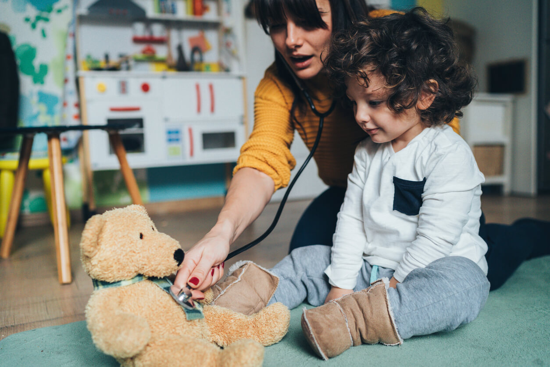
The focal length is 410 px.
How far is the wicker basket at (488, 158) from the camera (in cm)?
292.2
